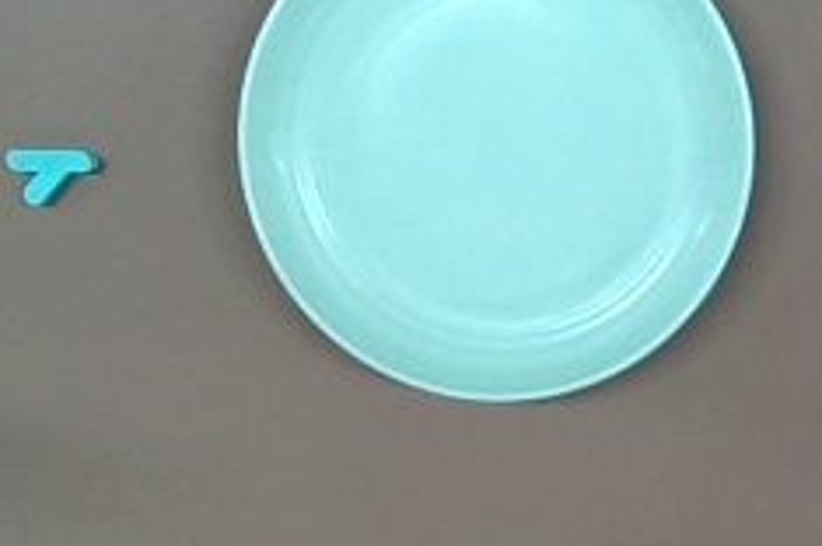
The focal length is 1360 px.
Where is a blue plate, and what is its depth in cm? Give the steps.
Pixel: (498, 103)
Edges: (271, 254), (722, 28)
Apparent size = √((722 - 271)² + (254 - 28)²) = 504 px
Real size ≈ 19.8 cm
Distance = focal length × real size / apparent size = 1360 × 19.8 / 504 = 53.4 cm
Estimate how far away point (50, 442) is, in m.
0.584
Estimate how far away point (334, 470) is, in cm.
58.3
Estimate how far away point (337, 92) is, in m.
0.534
